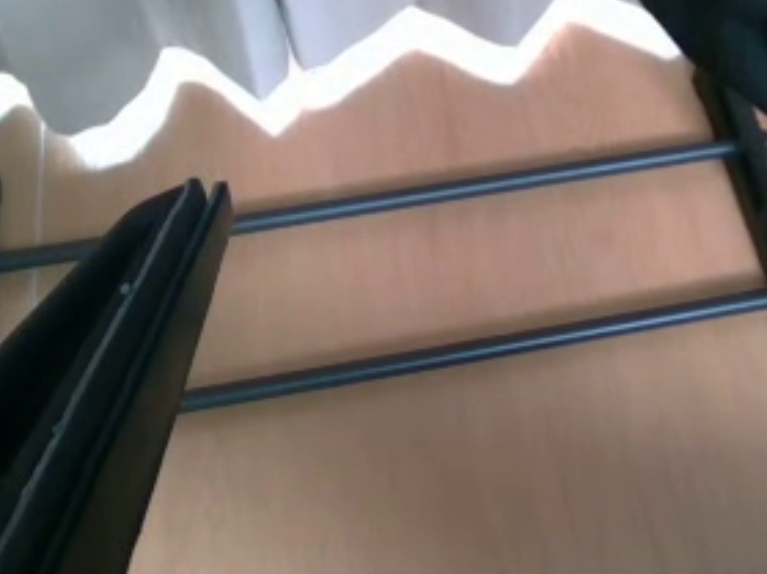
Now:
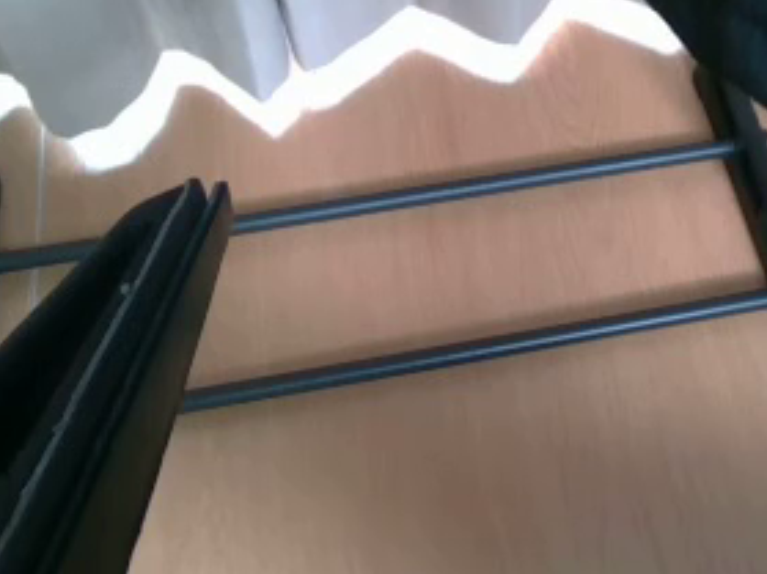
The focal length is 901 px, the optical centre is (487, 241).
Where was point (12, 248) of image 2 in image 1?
[12, 248]
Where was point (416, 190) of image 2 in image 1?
[416, 190]
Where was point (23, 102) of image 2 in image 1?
[23, 101]
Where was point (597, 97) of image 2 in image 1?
[597, 97]
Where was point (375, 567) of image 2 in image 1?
[375, 566]
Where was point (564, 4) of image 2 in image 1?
[564, 6]
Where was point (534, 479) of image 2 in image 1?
[534, 478]
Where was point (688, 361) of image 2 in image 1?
[688, 360]
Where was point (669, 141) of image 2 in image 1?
[669, 141]
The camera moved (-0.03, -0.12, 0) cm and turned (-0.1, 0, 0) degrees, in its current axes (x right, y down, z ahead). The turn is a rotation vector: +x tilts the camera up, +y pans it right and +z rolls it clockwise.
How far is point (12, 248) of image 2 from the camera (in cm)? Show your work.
In image 1: (12, 248)
Lens distortion: small
With the camera's turn undone = (12, 248) rotated by (0.1, 0, 0) degrees = (12, 246)
Shift in y = 246 - 248 = -2 px, too small to triangulate
Depth by eye ~ 85.0 cm
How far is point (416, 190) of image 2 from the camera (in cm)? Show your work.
In image 1: (416, 190)
Lens distortion: small
With the camera's turn undone = (416, 190) rotated by (0.1, 0, 0) degrees = (416, 188)
Shift in y = 188 - 190 = -2 px, too small to triangulate
Depth by eye ~ 87.4 cm
